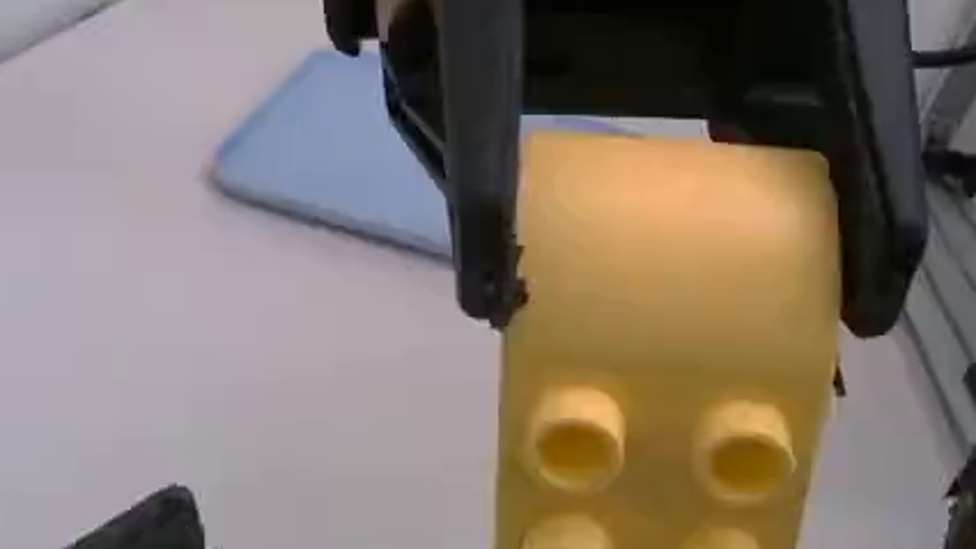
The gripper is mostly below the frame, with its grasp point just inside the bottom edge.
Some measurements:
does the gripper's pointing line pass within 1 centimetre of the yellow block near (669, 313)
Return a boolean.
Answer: false
